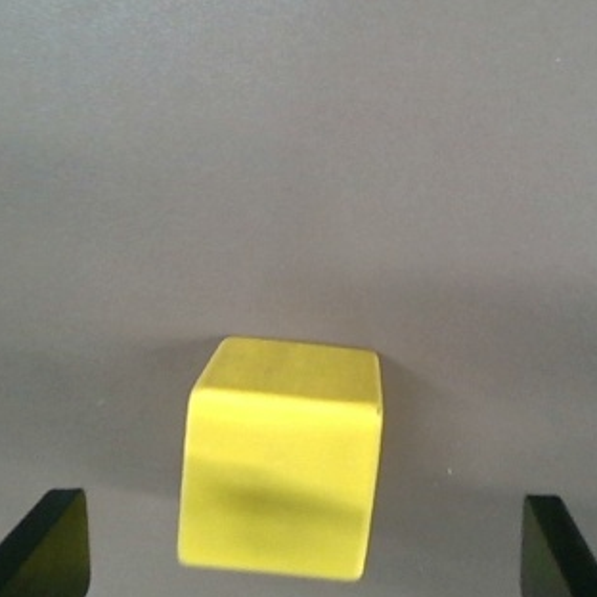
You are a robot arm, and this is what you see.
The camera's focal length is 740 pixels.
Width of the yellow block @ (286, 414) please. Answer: 4.8 centimeters.
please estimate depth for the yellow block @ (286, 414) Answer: 18.4 centimeters.
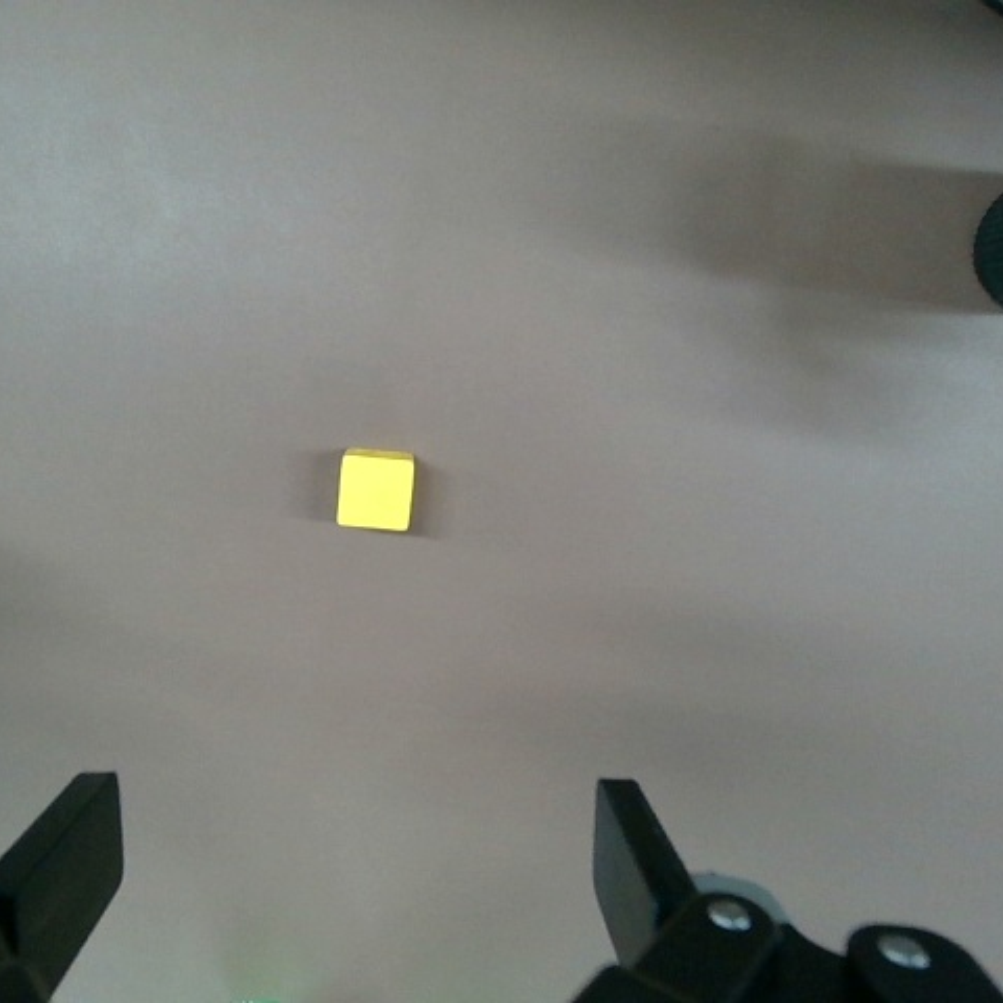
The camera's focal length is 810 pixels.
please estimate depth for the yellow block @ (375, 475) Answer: 55.4 centimeters.
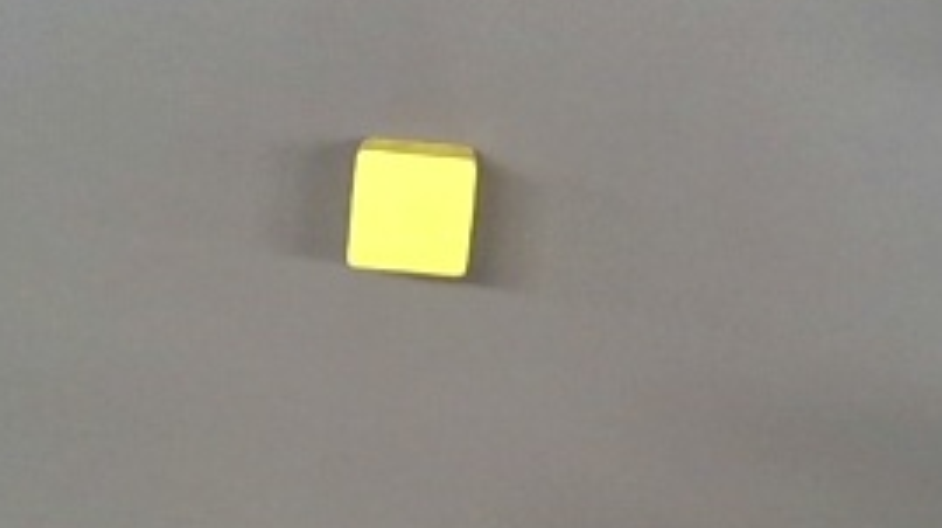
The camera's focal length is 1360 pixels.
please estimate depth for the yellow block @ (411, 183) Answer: 55.4 centimeters.
